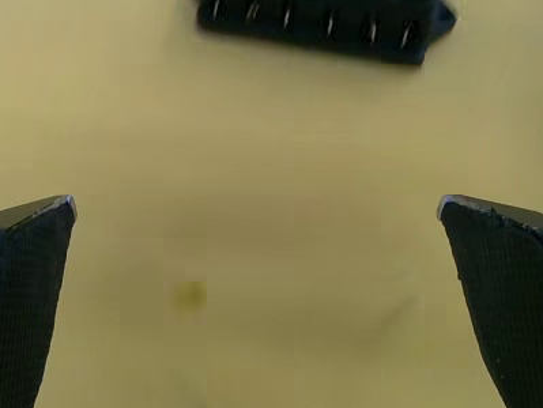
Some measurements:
Work out how far the surface at (496, 318) is from the surface at (511, 359). Reply in plain English.
=> roughly 7 mm
From where the camera stands, is the surface at (444, 200) or the surface at (509, 233) closer? Reply in plain English.
=> The surface at (509, 233) is closer to the camera.
In the actual world, the surface at (498, 374) is how far from the surface at (502, 226)? Reply in plain English.
=> roughly 23 mm
What's the distance to the surface at (496, 318) from the camera position? Reply in plain English.
=> Its depth is about 88 mm.
Give the depth of the surface at (502, 226) relative to the camera. Reply in plain English.
=> About 87 mm from the camera.
What distance separates the surface at (498, 374) from the camera? Reply in plain English.
=> 87 mm from the camera.
please estimate depth for the surface at (511, 359)
Reply in plain English.
=> That's 84 mm.
